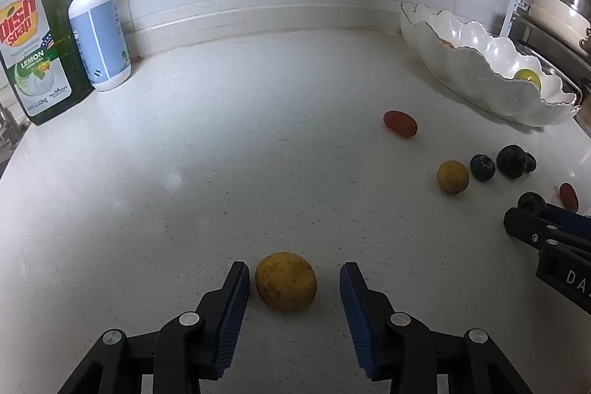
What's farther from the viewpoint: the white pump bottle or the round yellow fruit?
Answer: white pump bottle
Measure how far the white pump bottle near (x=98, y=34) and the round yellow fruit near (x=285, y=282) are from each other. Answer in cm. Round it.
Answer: 32
